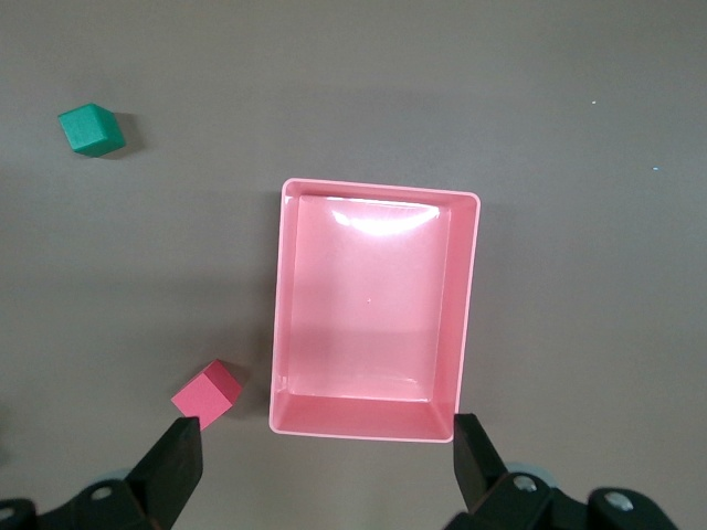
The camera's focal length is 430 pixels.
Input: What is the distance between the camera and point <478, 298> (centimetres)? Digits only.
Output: 62.7
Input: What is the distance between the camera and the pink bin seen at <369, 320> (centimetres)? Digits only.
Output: 62.7
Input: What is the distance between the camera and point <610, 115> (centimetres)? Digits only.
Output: 60.2
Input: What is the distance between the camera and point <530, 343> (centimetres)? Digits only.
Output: 63.7
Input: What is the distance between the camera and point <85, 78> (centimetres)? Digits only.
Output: 58.2
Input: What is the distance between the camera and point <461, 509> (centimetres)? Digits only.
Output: 66.3
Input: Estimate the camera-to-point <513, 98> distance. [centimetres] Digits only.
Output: 59.7
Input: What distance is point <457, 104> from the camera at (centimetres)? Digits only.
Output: 59.6
